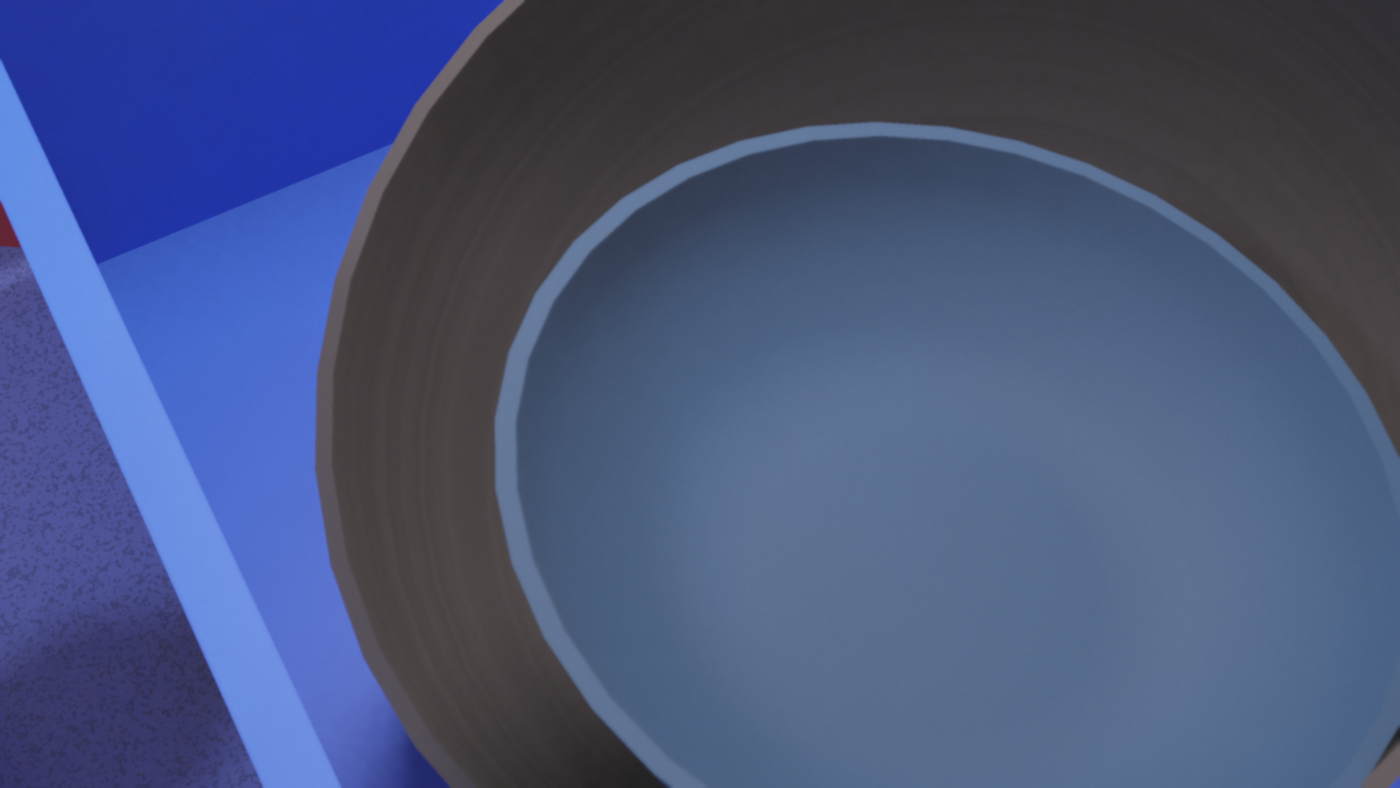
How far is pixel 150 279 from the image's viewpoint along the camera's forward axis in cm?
57.0

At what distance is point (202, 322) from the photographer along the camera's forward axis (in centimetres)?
56.3

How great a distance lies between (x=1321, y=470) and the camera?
0.345m

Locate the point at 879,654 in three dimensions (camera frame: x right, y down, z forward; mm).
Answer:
(27, 40, 334)

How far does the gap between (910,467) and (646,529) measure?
4.7 centimetres

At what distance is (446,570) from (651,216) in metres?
0.076

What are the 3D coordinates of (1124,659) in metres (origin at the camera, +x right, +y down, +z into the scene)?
(0.066, 0.041, 0.340)

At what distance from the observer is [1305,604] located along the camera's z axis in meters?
0.337

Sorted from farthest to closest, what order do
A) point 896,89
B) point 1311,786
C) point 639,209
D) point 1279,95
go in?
point 896,89, point 1279,95, point 639,209, point 1311,786

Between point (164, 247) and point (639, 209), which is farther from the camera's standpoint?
point (164, 247)

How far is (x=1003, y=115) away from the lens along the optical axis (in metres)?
0.413

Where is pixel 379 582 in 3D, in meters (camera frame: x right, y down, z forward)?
(-0.052, 0.031, 0.358)

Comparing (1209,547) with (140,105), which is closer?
(1209,547)

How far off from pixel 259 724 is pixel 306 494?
0.272m

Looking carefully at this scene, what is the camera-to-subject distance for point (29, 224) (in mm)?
309

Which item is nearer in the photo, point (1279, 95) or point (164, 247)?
point (1279, 95)

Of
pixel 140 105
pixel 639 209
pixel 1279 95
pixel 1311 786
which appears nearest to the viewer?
pixel 1311 786

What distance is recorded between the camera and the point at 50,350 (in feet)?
1.846

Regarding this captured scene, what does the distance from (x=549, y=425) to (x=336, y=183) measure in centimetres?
27.7

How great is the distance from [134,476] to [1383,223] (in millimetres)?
210

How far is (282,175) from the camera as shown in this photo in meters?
0.581

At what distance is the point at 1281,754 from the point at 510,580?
13.8cm

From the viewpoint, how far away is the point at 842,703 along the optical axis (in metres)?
0.328
